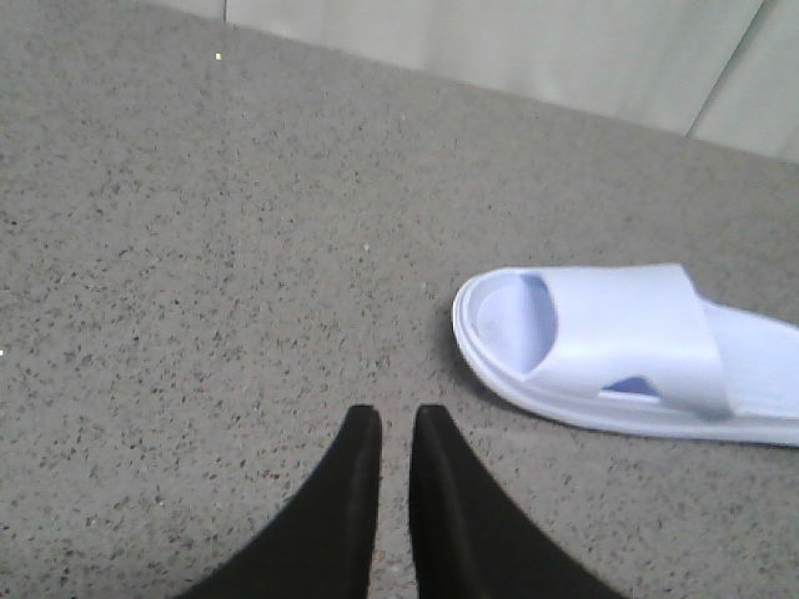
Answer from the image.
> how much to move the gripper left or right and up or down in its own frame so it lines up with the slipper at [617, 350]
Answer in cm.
Right 10.9 centimeters / down 6.9 centimeters.
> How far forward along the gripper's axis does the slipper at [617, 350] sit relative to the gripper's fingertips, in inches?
6.8 inches.
